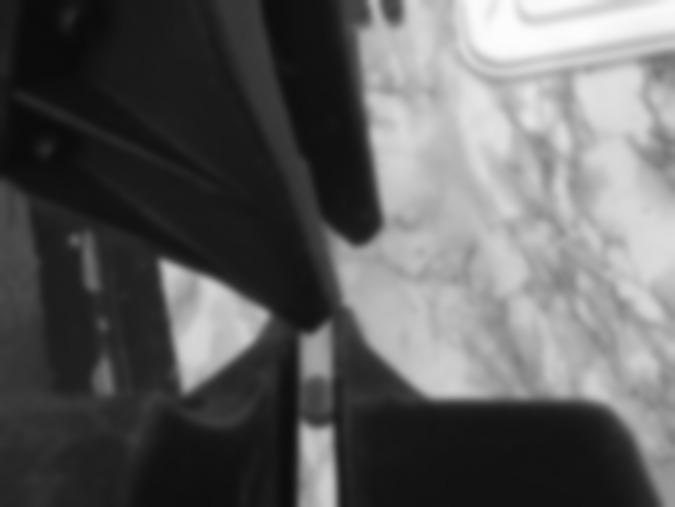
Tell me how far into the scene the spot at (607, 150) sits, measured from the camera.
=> About 29.5 cm
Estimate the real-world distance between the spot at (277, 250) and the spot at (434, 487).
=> About 7.8 cm
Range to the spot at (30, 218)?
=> About 42.1 cm
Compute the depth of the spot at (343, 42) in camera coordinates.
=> About 11.7 cm
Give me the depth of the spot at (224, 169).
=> About 9.5 cm
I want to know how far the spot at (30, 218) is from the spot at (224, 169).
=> About 41.9 cm
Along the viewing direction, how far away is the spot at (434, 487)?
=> About 3.0 cm
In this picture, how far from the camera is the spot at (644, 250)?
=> About 28.2 cm
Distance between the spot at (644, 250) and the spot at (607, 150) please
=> About 6.8 cm
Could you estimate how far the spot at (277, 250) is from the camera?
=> About 10.4 cm
